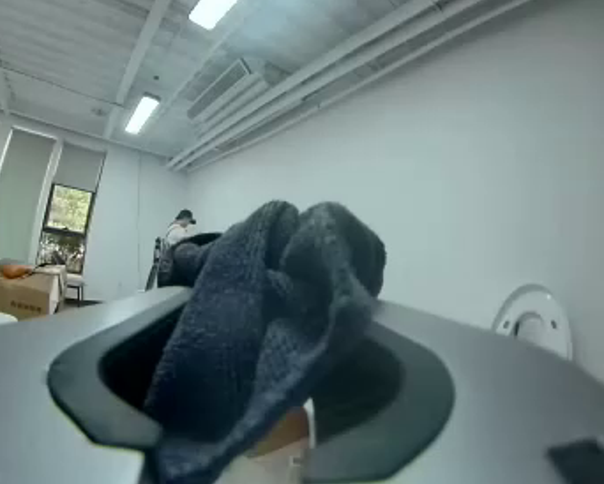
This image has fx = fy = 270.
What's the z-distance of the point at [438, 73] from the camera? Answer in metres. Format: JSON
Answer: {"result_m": 1.51}
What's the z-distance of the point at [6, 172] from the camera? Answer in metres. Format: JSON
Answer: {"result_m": 2.43}
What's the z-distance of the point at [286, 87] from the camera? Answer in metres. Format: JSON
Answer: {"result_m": 1.90}
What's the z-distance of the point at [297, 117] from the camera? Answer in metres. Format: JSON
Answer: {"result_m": 2.36}
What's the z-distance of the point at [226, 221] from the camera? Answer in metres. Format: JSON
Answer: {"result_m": 3.35}
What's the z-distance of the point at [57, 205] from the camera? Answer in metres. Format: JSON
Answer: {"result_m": 3.03}
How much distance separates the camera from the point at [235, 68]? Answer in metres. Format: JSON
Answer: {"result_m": 1.87}
